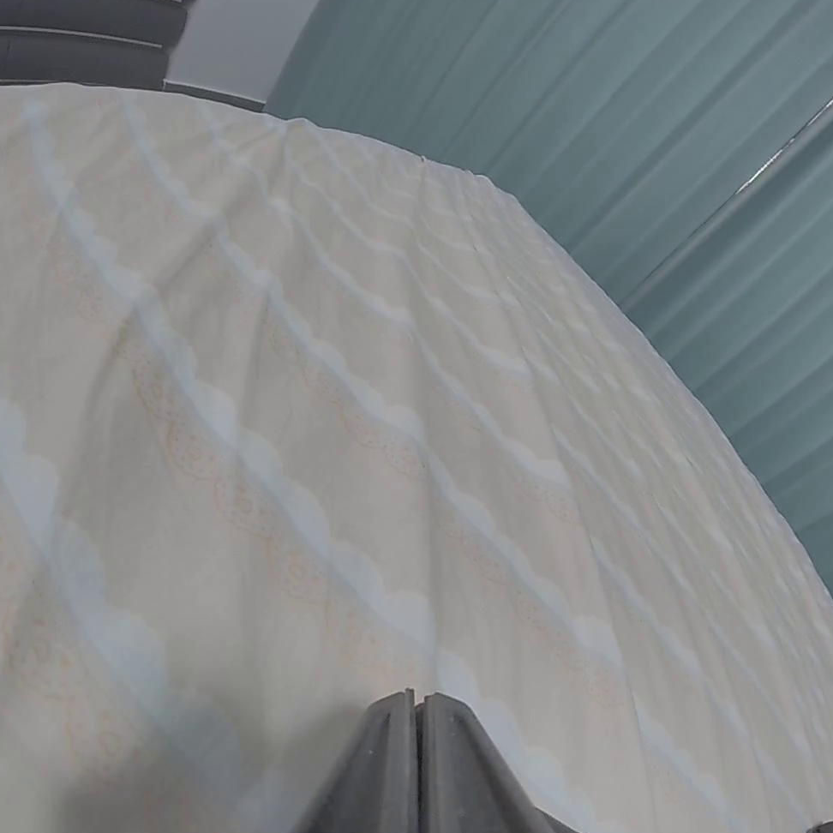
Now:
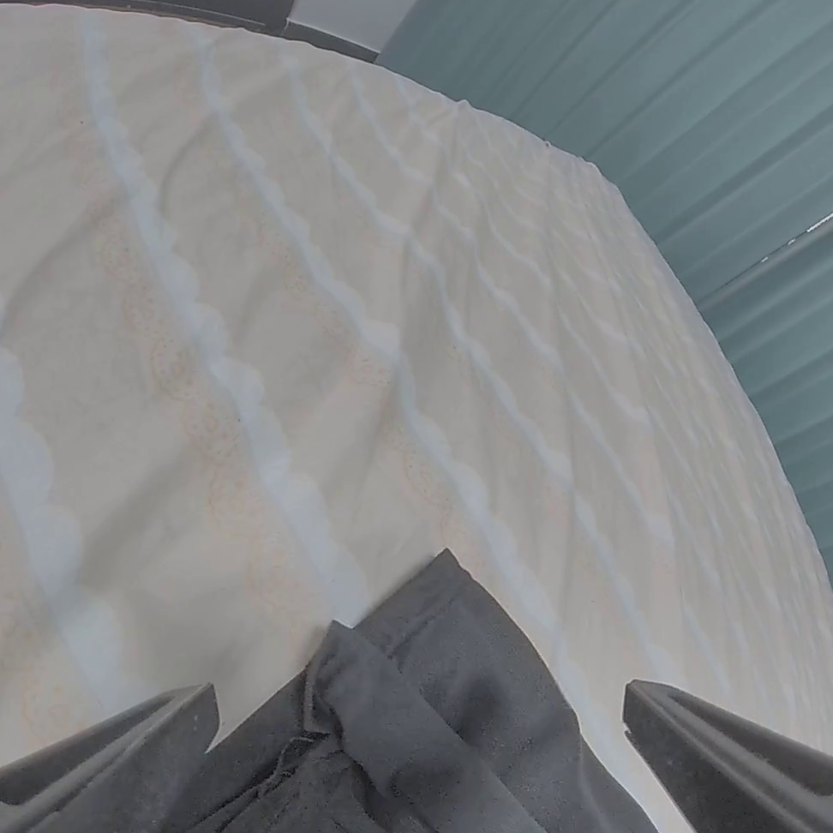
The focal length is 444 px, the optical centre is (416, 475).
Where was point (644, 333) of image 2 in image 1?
[556, 350]
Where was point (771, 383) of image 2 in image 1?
[721, 366]
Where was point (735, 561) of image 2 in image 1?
[711, 614]
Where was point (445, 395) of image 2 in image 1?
[160, 556]
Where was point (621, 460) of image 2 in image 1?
[522, 553]
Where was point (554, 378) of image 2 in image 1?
[395, 458]
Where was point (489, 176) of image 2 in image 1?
[328, 197]
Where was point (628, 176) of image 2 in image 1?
[531, 183]
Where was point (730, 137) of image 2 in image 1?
[630, 123]
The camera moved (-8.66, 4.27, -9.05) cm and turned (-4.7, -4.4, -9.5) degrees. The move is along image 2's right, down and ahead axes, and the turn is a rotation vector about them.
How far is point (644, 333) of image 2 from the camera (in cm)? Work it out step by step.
In image 1: (556, 350)
Lens distortion: too large to triangulate
Depth ≈ 50.4 cm
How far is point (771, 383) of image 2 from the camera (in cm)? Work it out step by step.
In image 1: (721, 366)
Lens distortion: too large to triangulate
Depth ≈ 113.6 cm
